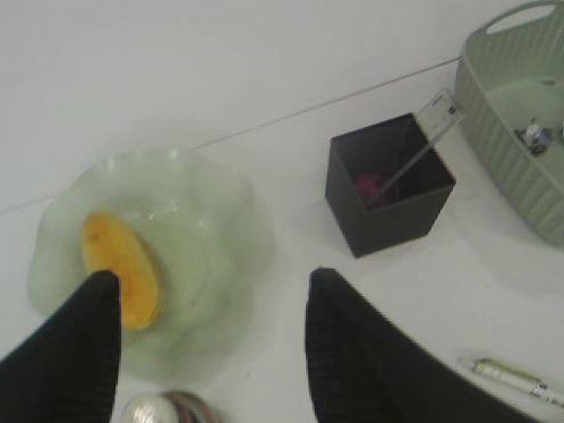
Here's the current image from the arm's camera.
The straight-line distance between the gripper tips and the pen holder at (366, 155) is 37.6 cm.
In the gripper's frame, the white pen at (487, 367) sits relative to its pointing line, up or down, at 24.0 cm down.
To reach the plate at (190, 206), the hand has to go left.
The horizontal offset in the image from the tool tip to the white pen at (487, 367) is 22.2 cm right.
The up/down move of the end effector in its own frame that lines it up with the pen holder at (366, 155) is 9.1 cm down.
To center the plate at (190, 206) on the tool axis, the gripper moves 1.6 cm left and 16.6 cm down.
